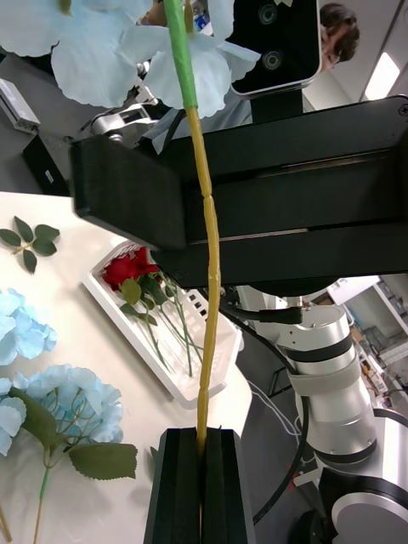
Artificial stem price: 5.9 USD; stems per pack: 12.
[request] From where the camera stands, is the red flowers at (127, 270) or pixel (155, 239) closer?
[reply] pixel (155, 239)
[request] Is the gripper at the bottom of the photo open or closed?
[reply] The gripper is closed around a stem.
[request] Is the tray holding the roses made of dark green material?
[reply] No, the tray is white.
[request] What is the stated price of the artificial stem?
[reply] 5.9 USD
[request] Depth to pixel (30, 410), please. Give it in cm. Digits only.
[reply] 37.3
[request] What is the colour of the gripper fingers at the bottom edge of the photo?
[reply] The gripper fingers are black.
